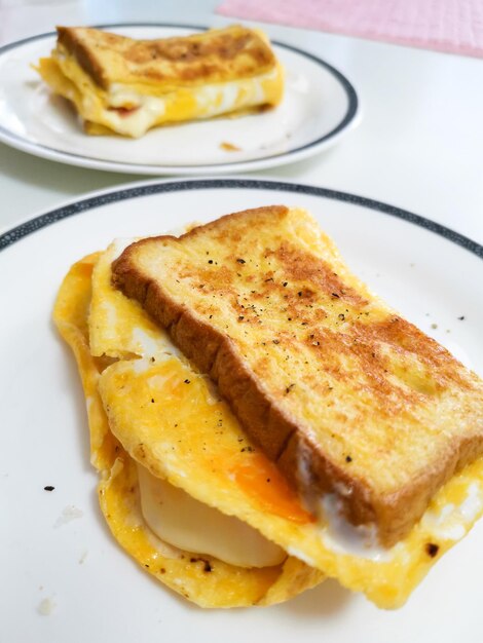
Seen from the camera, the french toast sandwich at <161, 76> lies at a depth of 53 cm.
